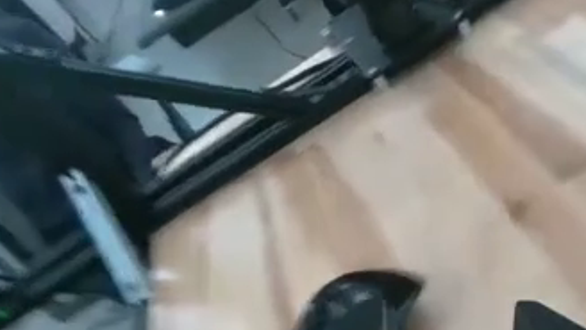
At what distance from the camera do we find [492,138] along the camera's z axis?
1.520 feet

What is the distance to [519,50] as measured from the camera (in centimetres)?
53.0

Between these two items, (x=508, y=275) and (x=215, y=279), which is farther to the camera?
(x=215, y=279)

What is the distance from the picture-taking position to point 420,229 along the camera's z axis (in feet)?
1.412

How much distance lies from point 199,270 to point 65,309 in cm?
21.3

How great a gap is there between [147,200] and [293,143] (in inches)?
6.92

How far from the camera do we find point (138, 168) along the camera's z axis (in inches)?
27.23

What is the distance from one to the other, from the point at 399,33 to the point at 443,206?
0.252 meters

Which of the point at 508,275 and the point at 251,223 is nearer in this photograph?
the point at 508,275

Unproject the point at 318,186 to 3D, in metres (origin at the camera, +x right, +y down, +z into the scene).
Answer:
(0.026, 0.021, 0.558)

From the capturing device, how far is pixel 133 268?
598 millimetres

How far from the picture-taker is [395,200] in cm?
47.7

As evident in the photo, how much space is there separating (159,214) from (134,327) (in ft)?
0.478

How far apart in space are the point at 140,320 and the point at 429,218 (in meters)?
0.300

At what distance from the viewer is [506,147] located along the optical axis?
17.42 inches

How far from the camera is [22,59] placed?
60.2cm

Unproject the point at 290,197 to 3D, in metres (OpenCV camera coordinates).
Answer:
(-0.001, 0.032, 0.574)

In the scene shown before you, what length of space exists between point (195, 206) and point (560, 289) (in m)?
0.434

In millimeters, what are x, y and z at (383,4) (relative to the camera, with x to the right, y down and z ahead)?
(94, -164, 608)

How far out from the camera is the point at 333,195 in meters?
0.535
